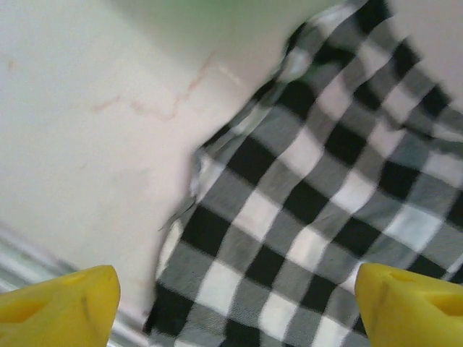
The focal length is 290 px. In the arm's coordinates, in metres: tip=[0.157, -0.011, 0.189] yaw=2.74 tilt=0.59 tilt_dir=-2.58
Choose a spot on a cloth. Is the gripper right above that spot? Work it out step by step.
Cloth: pixel (333, 175)
Where the gripper would land: (166, 217)
Gap right in the picture ~ 0.179 m
Gap up in the picture ~ 0.037 m
Picture right, in the arm's axes = (cos(yaw), sin(yaw)) = (cos(2.74), sin(2.74)) = (-0.920, 0.391)
Picture up, in the arm's axes = (-sin(yaw), cos(yaw)) = (-0.391, -0.920)
Move = gap right * picture right + gap up * picture up = 0.179 * (-0.920, 0.391) + 0.037 * (-0.391, -0.920) = (-0.179, 0.036) m
New position = tip + move = (0.157, -0.011) + (-0.179, 0.036) = (-0.022, 0.025) m
Length of the move = sqrt((-0.179)**2 + 0.036**2) = 0.183 m
Lined up (within 0.02 m)? 0.183 >= 0.02, so no
